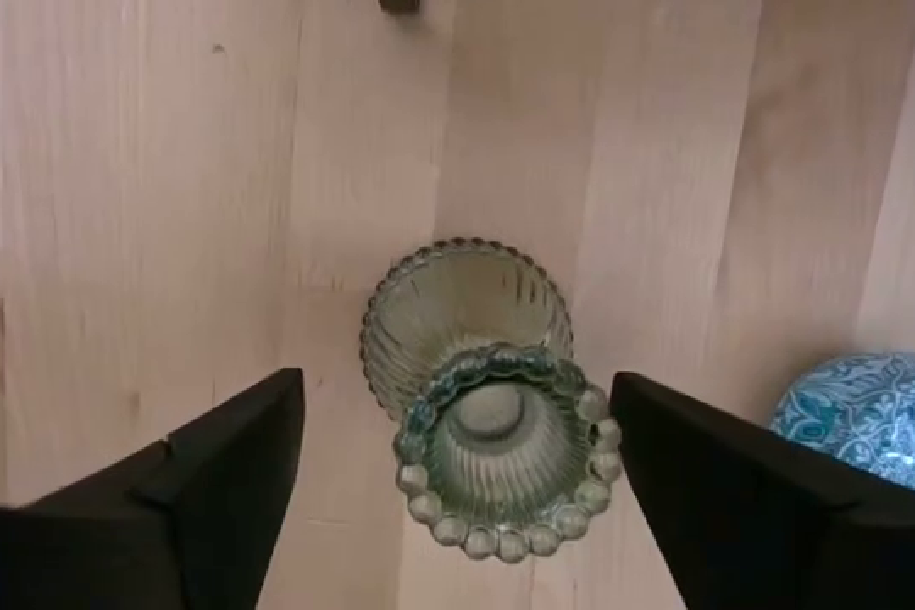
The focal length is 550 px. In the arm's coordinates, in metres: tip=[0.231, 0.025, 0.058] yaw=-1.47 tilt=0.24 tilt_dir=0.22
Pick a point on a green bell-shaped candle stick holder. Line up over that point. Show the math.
Green bell-shaped candle stick holder: pixel (488, 399)
Going straight down, the gripper lands at: (466, 398)
Error right in the image ≈ 0.003 m
Error up in the image ≈ 0.002 m
Image right, in the arm's axes = (cos(yaw), sin(yaw)) = (cos(-1.47), sin(-1.47)) = (0.101, -0.995)
Image up, in the arm's axes = (-sin(yaw), cos(yaw)) = (0.995, 0.101)
Move = error right × image right + error up × image up = 0.003 × (0.101, -0.995) + 0.002 × (0.995, 0.101) = (0.002, -0.003) m
Target = tip + move = (0.231, 0.025) + (0.002, -0.003) = (0.233, 0.022) m
Length of the move = √(0.002² + (-0.003)²) = 0.004 m
Lined up before the move (within 0.02 m)? 0.004 < 0.02, so yes
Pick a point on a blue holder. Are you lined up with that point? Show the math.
Blue holder: pixel (873, 414)
Going straight down, the gripper lands at: (466, 398)
Error right in the image ≈ 0.110 m
Error up in the image ≈ -0.013 m
Image right, in the arm's axes = (cos(yaw), sin(yaw)) = (cos(-1.47), sin(-1.47)) = (0.101, -0.995)
Image up, in the arm's axes = (-sin(yaw), cos(yaw)) = (0.995, 0.101)
Move = error right × image right + error up × image up = 0.110 × (0.101, -0.995) + (-0.013) × (0.995, 0.101) = (-0.002, -0.111) m
Target = tip + move = (0.231, 0.025) + (-0.002, -0.111) = (0.229, -0.086) m
Length of the move = √((-0.002)² + (-0.111)²) = 0.111 m
Lined up (within 0.02 m)? 0.111 ≥ 0.02, so no
